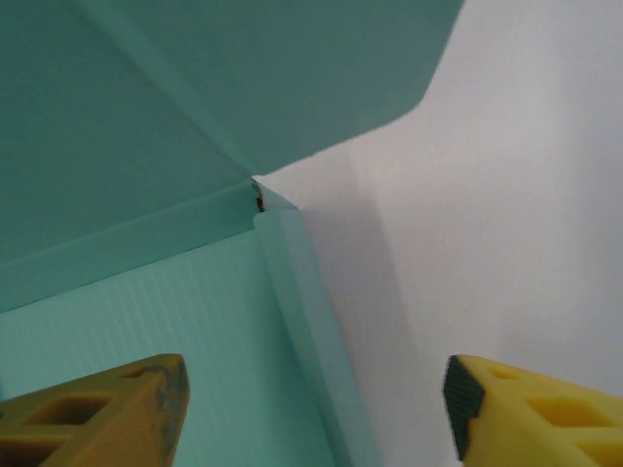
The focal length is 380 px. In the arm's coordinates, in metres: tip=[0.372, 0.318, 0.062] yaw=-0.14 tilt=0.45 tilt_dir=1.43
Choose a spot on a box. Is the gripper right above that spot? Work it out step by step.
Box: at (208, 252)
Going straight down, the gripper lands at: (317, 333)
Offset right in the picture ~ -0.037 m
Offset up in the picture ~ 0.029 m
Picture right, in the arm's axes = (cos(yaw), sin(yaw)) = (cos(-0.14), sin(-0.14)) = (0.990, -0.140)
Picture up, in the arm's axes = (-sin(yaw), cos(yaw)) = (0.140, 0.990)
Move = offset right * picture right + offset up * picture up = -0.037 * (0.990, -0.140) + 0.029 * (0.140, 0.990) = (-0.033, 0.034) m
New position = tip + move = (0.372, 0.318) + (-0.033, 0.034) = (0.339, 0.352) m
Length of the move = sqrt((-0.033)**2 + 0.034**2) = 0.047 m
Lined up (within 0.02 m)? 0.047 >= 0.02, so no
